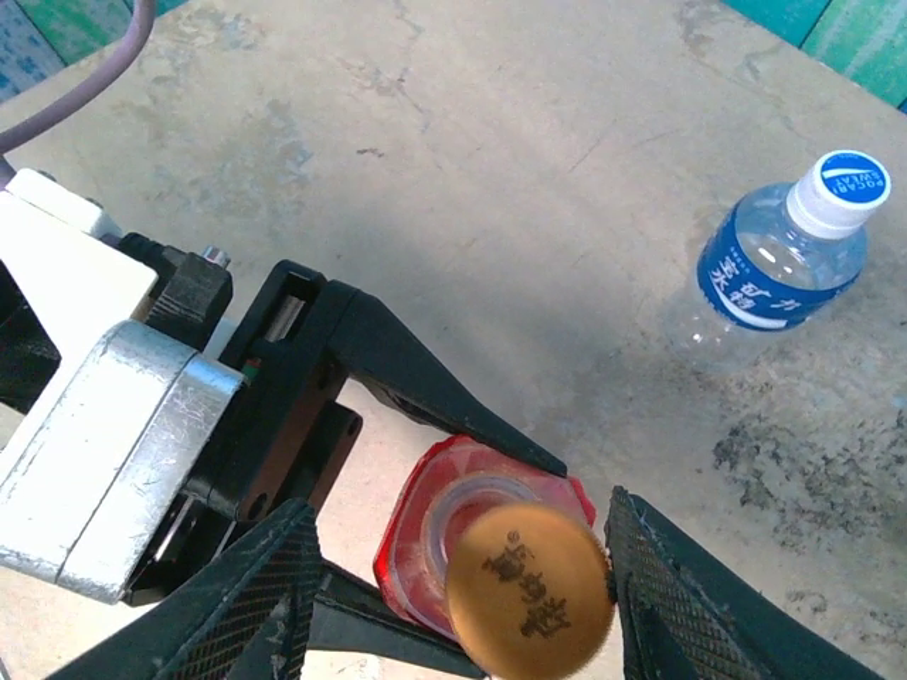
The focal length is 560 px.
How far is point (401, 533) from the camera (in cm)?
15.8
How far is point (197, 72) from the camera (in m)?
0.472
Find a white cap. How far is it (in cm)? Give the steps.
Position in the image: (845, 187)
Endpoints: (812, 168), (867, 220)
Span in pixels = √((867 − 812)² + (220 − 168)²) = 76 px
Actual span ≈ 3.0 cm
Depth = focal length × actual span / span in pixels = 560 × 3.0 / 76 = 22.1 cm
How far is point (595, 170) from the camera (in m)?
0.420
